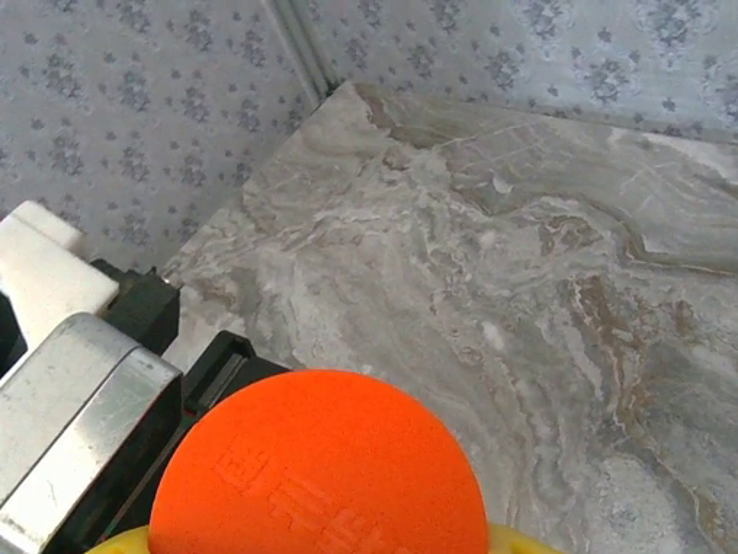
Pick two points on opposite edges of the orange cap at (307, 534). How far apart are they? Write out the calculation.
Physical size ≈ 4.5 cm
Edges: (150, 534), (485, 534)
Size in the image = 485 - 150 = 335 px
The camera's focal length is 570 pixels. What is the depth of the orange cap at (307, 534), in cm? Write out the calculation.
Distance from the camera = focal length × physical size / size in the image = 570 × 4.5 / 335 = 7.7 cm
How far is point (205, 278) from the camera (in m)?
0.694
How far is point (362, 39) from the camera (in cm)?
73.3
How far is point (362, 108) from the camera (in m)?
0.750
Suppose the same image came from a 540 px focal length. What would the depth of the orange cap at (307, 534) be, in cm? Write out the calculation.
Distance from the camera = focal length × physical size / size in the image = 540 × 4.5 / 335 = 7.3 cm
